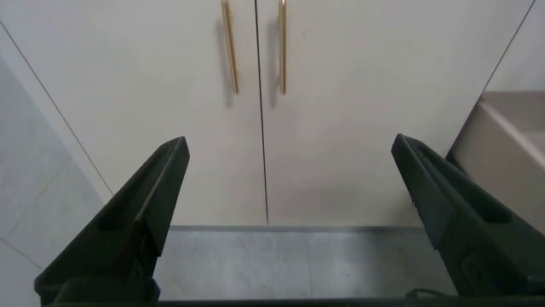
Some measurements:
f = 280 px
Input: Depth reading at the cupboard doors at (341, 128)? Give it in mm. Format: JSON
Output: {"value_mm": 518}
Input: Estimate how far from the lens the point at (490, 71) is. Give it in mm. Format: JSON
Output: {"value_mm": 444}
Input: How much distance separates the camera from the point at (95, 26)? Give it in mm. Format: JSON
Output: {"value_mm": 400}
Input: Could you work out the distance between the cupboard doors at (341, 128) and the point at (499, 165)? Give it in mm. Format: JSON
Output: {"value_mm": 287}
